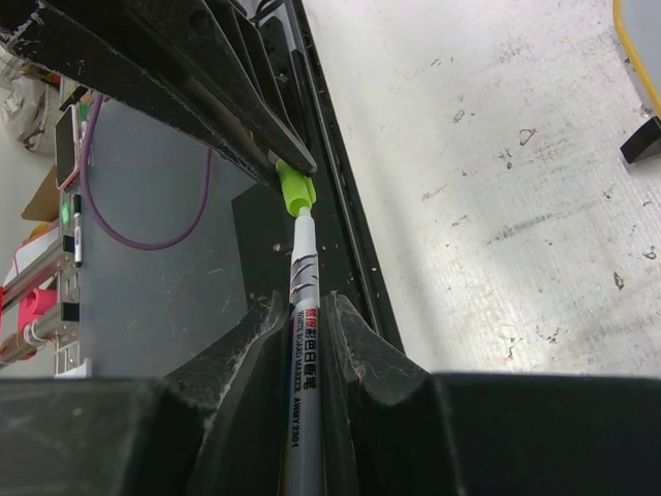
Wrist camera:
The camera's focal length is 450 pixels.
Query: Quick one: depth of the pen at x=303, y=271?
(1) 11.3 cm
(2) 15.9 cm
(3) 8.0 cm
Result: (2)
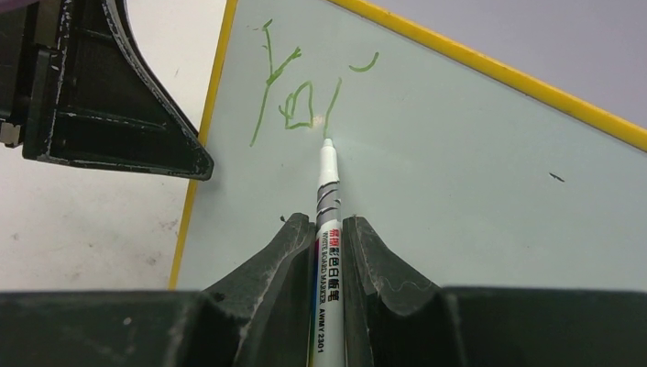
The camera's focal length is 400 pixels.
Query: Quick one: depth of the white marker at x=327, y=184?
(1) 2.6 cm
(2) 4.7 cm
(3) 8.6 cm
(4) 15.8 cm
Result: (4)
